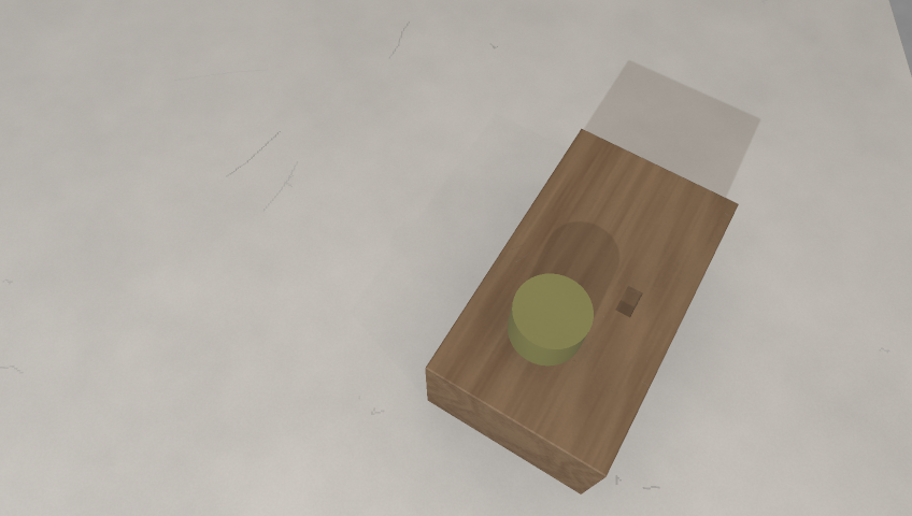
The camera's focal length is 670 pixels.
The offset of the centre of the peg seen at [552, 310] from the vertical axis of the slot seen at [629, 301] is 3 cm.
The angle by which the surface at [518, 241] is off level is 0 degrees.
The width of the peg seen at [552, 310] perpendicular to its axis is 3 cm.
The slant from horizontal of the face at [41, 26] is 0 degrees.
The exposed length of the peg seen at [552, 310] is 2 cm.
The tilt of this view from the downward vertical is 27 degrees.
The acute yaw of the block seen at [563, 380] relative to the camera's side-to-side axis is 59 degrees.
